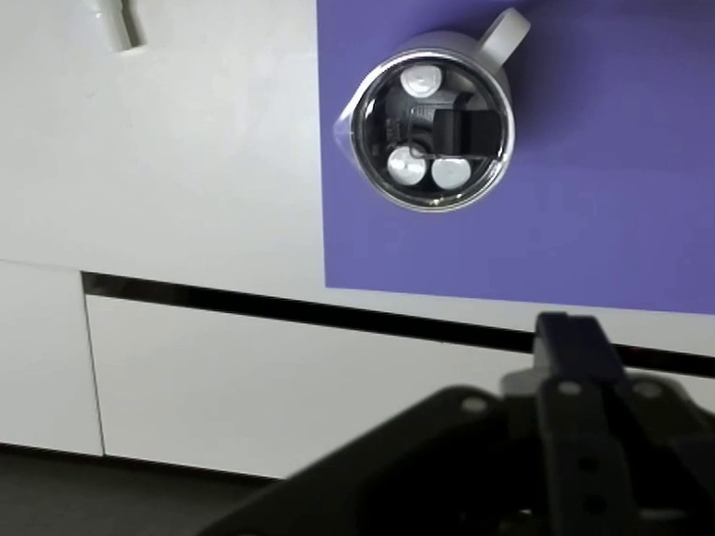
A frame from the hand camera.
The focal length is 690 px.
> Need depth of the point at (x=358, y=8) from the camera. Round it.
about 43 centimetres
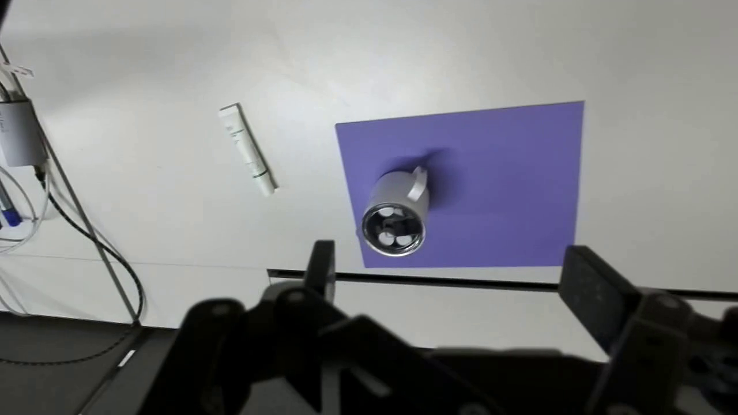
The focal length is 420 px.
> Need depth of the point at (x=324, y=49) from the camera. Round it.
about 55 centimetres
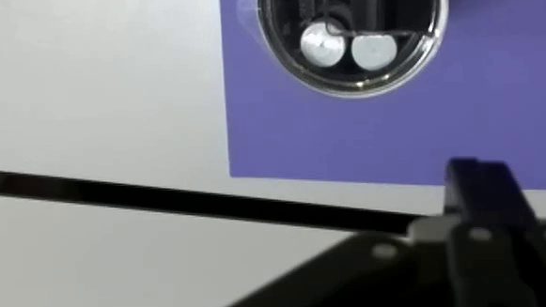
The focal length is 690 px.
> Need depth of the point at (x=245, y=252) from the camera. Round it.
about 49 centimetres
